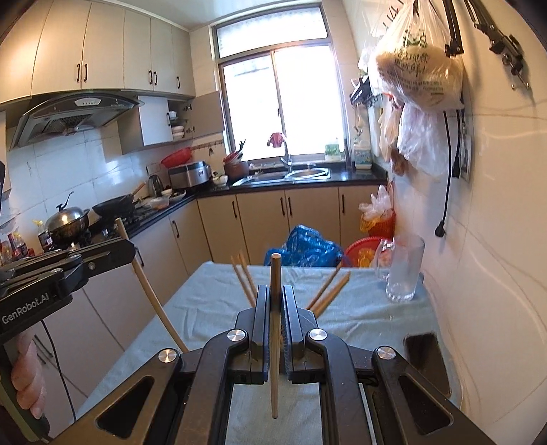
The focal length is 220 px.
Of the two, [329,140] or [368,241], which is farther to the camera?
[329,140]

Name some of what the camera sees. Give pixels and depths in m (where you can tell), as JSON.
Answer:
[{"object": "black phone", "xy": [424, 345], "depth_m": 0.308}, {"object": "glass mug", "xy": [403, 269]}, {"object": "table", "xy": [365, 309], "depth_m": 0.454}]

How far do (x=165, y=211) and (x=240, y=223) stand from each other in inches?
22.96

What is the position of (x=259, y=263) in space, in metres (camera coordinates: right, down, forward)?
(-0.116, 0.334, 1.781)

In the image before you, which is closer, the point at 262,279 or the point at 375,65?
the point at 375,65

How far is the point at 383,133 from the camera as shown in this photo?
992mm

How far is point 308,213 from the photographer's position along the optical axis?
4.988 feet

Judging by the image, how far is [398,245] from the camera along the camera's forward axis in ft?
1.42

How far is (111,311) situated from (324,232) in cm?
144.0

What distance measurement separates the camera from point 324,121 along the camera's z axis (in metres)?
1.82

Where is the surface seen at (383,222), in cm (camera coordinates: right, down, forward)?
(62.7, -0.4, 115.4)

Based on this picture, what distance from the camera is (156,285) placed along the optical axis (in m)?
1.22

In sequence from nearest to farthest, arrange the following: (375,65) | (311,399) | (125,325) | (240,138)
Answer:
1. (311,399)
2. (375,65)
3. (125,325)
4. (240,138)

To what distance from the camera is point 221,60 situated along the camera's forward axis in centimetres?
176.7

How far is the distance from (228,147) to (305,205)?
3.497 ft

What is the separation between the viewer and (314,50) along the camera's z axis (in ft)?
5.17

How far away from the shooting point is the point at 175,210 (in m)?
1.45

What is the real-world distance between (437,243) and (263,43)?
2.22 meters
